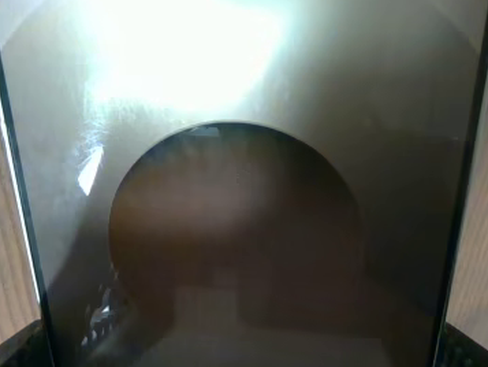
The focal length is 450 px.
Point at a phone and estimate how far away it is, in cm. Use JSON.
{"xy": [239, 81], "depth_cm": 7.2}
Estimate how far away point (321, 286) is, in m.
0.084
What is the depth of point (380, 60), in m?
0.071
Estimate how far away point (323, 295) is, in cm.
8.5
